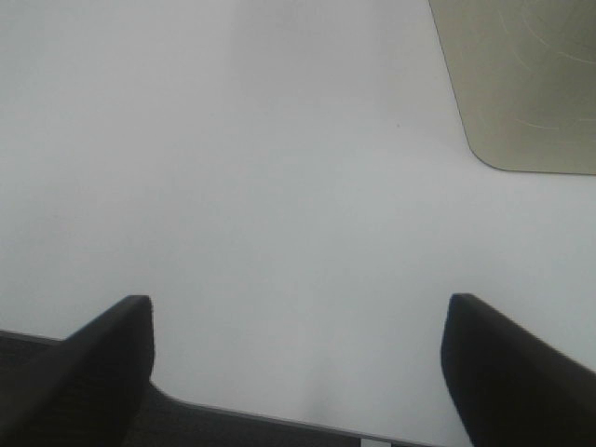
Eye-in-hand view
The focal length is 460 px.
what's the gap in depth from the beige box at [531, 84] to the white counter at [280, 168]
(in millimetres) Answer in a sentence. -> Measured from the camera, the white counter at [280, 168] sits behind the beige box at [531, 84] by 59 mm.
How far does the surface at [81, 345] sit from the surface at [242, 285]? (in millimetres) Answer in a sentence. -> Measured point to point, the surface at [242, 285] and the surface at [81, 345] are 256 mm apart.
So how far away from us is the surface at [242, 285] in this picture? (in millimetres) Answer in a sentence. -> The estimated depth of the surface at [242, 285] from the camera is 343 mm.
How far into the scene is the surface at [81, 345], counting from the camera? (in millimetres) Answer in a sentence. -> The camera is separated from the surface at [81, 345] by 89 mm.
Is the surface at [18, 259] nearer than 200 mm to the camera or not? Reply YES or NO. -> NO
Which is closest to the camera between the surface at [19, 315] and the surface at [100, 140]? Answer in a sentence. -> Between the surface at [100, 140] and the surface at [19, 315], the nearer to the camera turns out to be the surface at [19, 315].
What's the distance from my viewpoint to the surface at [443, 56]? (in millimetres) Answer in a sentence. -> The camera is separated from the surface at [443, 56] by 494 mm.
